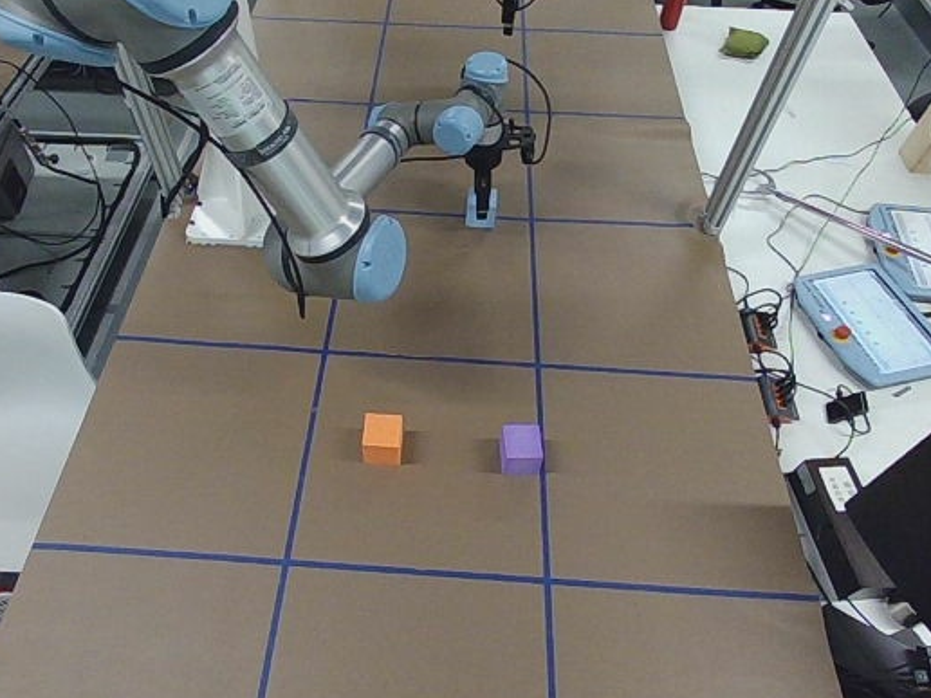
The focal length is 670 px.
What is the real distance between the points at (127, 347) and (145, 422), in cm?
18.0
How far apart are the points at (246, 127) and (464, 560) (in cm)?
68.0
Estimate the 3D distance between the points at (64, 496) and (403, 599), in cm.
57.6
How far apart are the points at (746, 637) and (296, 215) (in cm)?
85.5
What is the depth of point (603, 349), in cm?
125.5
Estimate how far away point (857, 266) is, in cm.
148.7
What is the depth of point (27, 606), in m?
0.98
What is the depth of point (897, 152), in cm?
175.6
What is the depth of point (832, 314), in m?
1.40
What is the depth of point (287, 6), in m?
1.99
